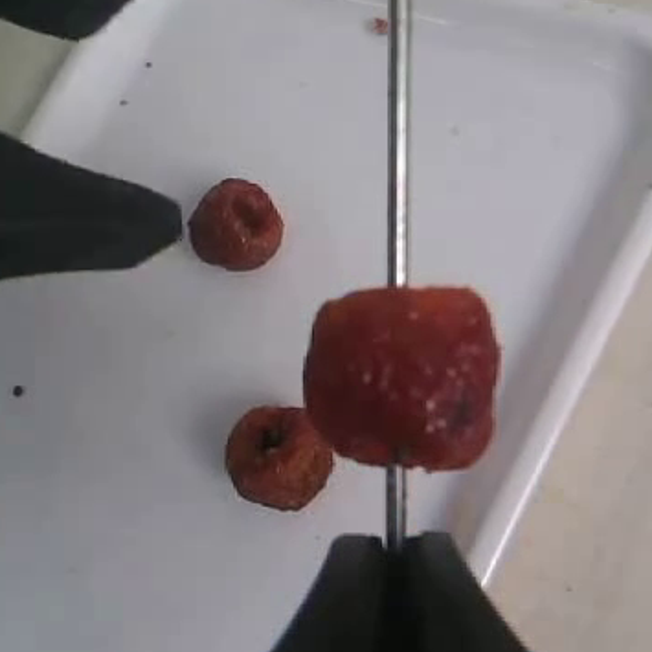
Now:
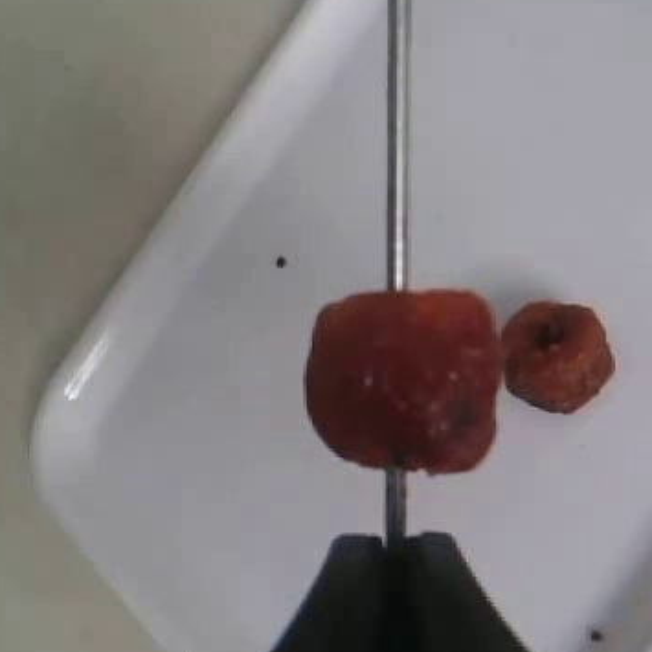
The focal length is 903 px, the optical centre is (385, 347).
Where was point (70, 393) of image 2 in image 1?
out of view
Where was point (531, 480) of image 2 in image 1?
[273, 578]
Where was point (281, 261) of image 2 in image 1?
[19, 390]
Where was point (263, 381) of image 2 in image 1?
[7, 514]
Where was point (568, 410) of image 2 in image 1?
[296, 507]
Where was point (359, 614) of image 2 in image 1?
on the gripper
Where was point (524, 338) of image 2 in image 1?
[247, 444]
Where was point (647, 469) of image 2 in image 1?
hidden
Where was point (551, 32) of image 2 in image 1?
[257, 152]
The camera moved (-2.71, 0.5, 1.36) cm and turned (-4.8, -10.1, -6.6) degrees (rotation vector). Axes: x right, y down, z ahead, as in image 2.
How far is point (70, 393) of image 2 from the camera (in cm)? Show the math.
Same point in image 1: out of view, so can't triangulate
Depth ≈ 28.2 cm
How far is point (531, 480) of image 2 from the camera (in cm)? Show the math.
Same point in image 1: (273, 578)
Lens distortion: small
Without the rotation = (273, 578) rotated by (4.8, 10.1, 6.6) degrees = (412, 492)
Disparity in x = 412 - 531 = -119 px
Pixels from centre = 412 - 385 = 27 px
Depth = (focal length · move right - pixels from centre · move ahead) / disparity = (903 · (-2.71) - 27 · 1.36) / (-119) = (-2447.13 - 36.72) / (-119) = -2483.85 / (-119) = 20.9 cm
